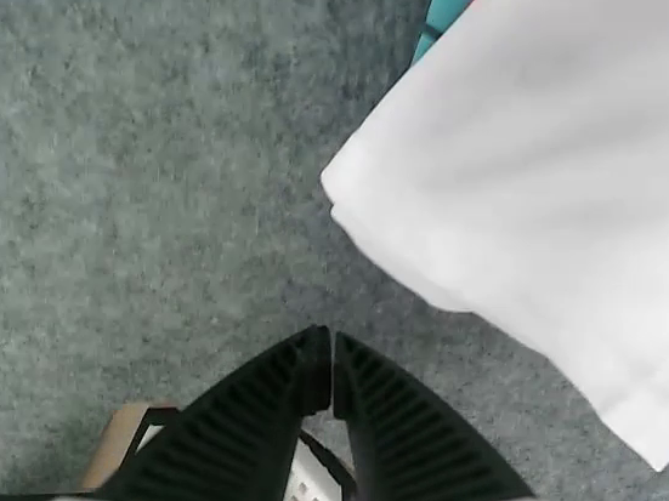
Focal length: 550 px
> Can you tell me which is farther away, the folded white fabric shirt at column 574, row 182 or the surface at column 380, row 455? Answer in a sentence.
The folded white fabric shirt at column 574, row 182 is the more distant one.
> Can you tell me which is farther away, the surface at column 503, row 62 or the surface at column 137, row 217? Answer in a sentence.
The surface at column 137, row 217 is the more distant one.
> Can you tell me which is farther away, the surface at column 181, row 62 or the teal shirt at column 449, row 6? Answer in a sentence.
The surface at column 181, row 62 is the more distant one.
